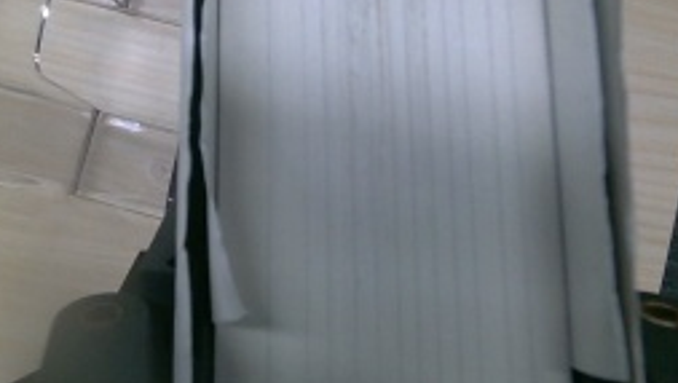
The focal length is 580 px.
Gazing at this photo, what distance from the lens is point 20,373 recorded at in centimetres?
29.2

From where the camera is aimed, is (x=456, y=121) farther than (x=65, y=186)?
No

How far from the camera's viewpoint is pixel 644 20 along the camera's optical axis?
30.7cm

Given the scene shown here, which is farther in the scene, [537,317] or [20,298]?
[20,298]

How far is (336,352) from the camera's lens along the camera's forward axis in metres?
0.069

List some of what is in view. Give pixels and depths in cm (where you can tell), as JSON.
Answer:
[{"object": "book", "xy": [395, 194], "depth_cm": 7.0}, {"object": "clear rack", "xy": [46, 62]}]

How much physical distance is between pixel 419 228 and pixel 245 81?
27 millimetres

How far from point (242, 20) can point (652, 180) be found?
0.288 meters

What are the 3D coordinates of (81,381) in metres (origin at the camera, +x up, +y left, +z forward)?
(-0.021, 0.028, 0.062)

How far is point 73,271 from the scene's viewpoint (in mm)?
294

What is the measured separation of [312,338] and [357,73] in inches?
1.27

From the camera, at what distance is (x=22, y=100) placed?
295mm

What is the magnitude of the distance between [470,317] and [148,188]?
0.255 m

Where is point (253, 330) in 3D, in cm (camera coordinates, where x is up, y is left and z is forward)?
(-1.7, 1.0, 6.9)

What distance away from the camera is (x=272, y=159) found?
7.0 centimetres

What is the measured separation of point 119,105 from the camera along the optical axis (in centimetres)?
29.7

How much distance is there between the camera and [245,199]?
69 mm
